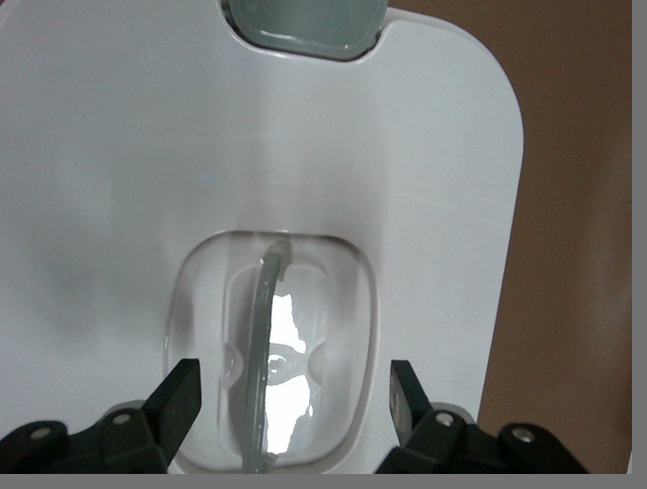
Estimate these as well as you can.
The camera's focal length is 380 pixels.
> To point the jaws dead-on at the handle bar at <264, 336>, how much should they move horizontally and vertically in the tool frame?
Left by 1.8 centimetres and up by 1.0 centimetres
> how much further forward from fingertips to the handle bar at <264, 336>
Approx. 3.5 centimetres
